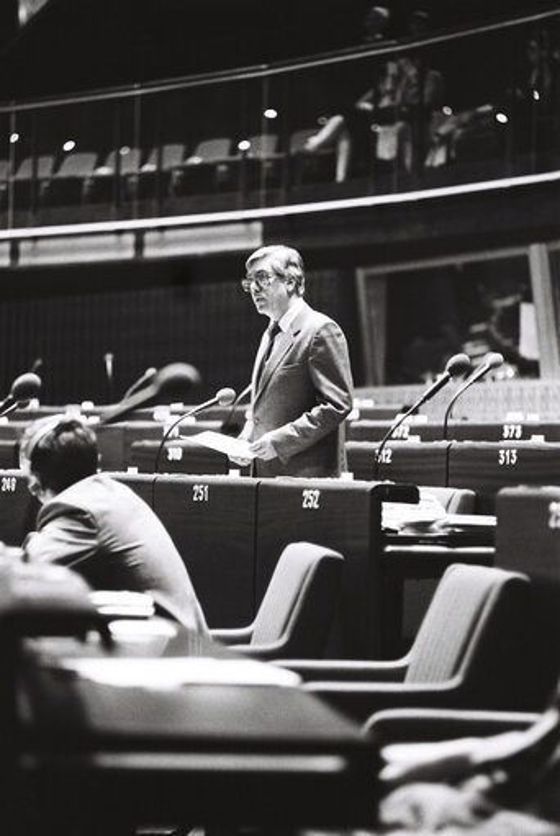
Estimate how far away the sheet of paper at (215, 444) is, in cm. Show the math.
Opposite edges: (186, 438), (253, 456)
Physical span across the line of sight ~ 22.3 cm
Span in pixels = sqrt((253 - 186)**2 + (456 - 438)**2) = 69 px
Focal length ~ 2680 px
Distance = focal length * physical span / span in pixels = 2680 * 22.3 / 69 = 866.1 cm
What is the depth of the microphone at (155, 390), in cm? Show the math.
Opposite edges: (99, 418), (199, 372)
Physical span across the line of sight ~ 21.5 cm
Span in pixels = sqrt((199 - 99)**2 + (418 - 372)**2) = 110 px
Distance = focal length * physical span / span in pixels = 2680 * 21.5 / 110 = 523.8 cm
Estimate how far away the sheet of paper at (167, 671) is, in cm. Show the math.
Opposite edges: (75, 673), (298, 674)
Physical span across the line of sight ~ 31.8 cm
Span in pixels = sqrt((298 - 75)**2 + (674 - 673)**2) = 223 px
Distance = focal length * physical span / span in pixels = 2680 * 31.8 / 223 = 382.2 cm
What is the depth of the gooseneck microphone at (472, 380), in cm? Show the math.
Opposite edges: (502, 355), (443, 434)
Physical span across the line of sight ~ 39.7 cm
Span in pixels = sqrt((502 - 443)**2 + (434 - 355)**2) = 99 px
Distance = focal length * physical span / span in pixels = 2680 * 39.7 / 99 = 1074.7 cm
